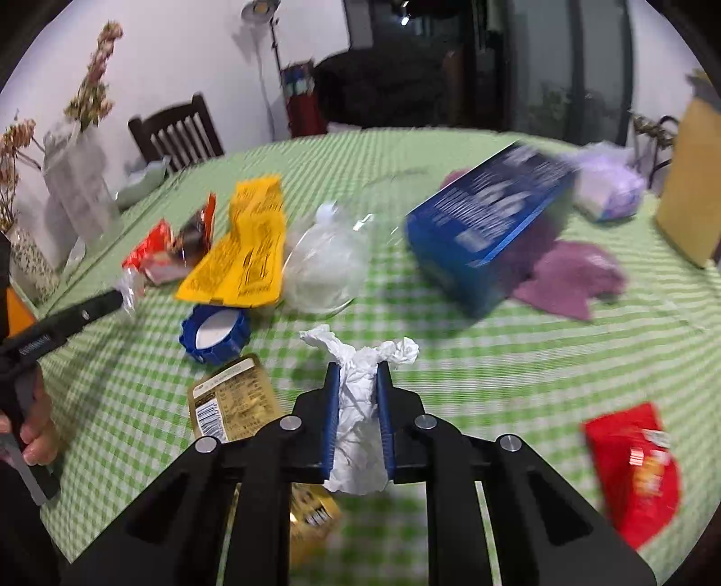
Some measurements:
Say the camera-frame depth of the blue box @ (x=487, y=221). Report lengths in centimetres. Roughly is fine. Approximately 14cm.
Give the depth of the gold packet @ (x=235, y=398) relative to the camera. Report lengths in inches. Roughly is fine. Approximately 6in.
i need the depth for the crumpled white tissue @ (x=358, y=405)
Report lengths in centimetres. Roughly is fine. Approximately 11cm.
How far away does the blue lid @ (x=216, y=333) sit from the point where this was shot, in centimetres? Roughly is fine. Approximately 17cm.
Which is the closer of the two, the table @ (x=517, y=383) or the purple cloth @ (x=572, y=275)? The table.
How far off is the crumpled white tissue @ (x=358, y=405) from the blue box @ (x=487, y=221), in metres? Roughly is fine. Approximately 0.12m.
